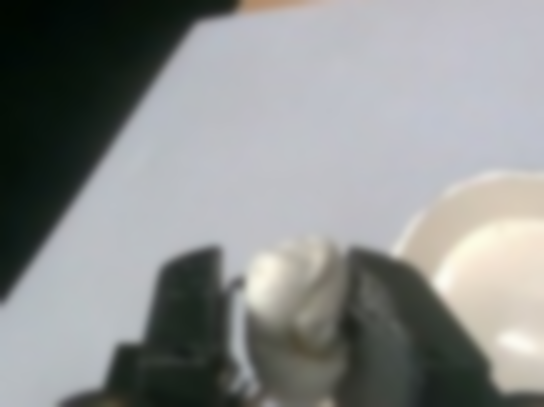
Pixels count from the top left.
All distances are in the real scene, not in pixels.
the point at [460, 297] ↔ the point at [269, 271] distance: 0.16 m
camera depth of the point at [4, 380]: 0.40 m
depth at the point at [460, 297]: 0.24 m
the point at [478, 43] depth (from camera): 0.32 m
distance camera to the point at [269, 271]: 0.10 m
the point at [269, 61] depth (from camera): 0.43 m
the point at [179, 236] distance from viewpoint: 0.38 m
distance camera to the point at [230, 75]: 0.45 m
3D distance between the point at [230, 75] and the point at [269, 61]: 0.03 m
